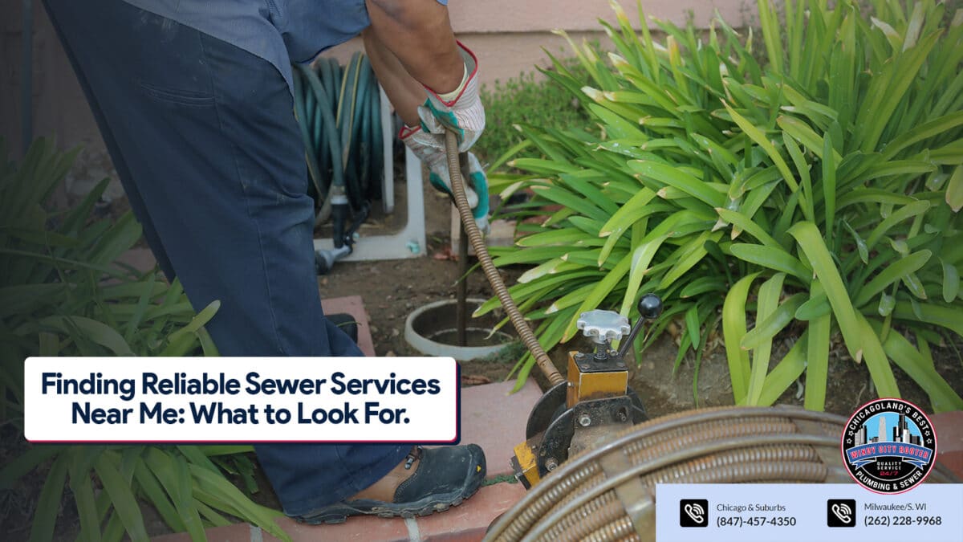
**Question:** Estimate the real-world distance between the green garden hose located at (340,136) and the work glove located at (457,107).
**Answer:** ~86.0 cm

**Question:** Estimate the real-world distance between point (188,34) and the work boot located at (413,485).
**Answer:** ~72.9 cm

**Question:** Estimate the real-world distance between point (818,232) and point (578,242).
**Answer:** ~45.1 cm

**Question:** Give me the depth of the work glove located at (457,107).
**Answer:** About 188.8 cm from the camera.

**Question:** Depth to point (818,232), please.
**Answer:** 194.9 cm, roughly.

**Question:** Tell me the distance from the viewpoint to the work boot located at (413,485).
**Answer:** Somewhere near 182.5 cm.

